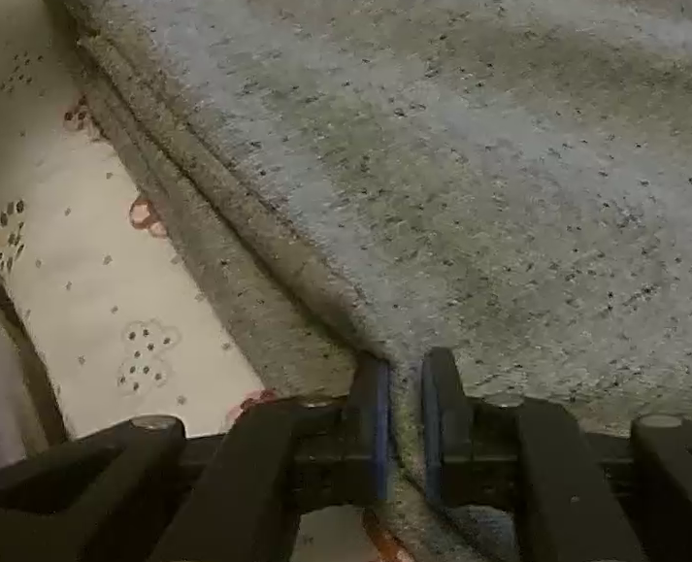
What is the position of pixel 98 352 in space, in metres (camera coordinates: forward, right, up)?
(0.162, -0.058, -0.018)

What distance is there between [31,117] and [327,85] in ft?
0.321

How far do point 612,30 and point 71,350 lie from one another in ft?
0.568

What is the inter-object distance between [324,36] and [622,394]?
114 mm

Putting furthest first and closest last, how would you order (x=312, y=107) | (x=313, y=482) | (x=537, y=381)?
(x=312, y=107)
(x=537, y=381)
(x=313, y=482)

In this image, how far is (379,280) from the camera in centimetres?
14.4

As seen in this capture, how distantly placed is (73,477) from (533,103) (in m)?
0.148

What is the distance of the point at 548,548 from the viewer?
6.3 cm

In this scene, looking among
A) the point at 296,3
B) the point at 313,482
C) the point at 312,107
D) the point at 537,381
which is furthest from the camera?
the point at 296,3

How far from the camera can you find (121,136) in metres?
0.190

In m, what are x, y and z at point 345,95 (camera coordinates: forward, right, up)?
(0.166, 0.000, 0.043)

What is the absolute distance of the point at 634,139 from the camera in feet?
0.603

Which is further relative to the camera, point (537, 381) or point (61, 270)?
point (61, 270)

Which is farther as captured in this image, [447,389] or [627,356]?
[627,356]

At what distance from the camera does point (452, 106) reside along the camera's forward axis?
0.547 feet

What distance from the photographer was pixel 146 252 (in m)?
0.174

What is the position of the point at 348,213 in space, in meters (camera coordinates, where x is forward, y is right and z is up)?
(0.150, 0.001, 0.014)

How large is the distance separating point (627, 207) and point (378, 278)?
62 mm

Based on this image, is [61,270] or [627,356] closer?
[627,356]

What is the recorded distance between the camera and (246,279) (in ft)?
0.504

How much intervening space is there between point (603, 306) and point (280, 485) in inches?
3.65

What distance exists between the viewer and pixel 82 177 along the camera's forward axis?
190 mm

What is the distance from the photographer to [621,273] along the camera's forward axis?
0.150 m
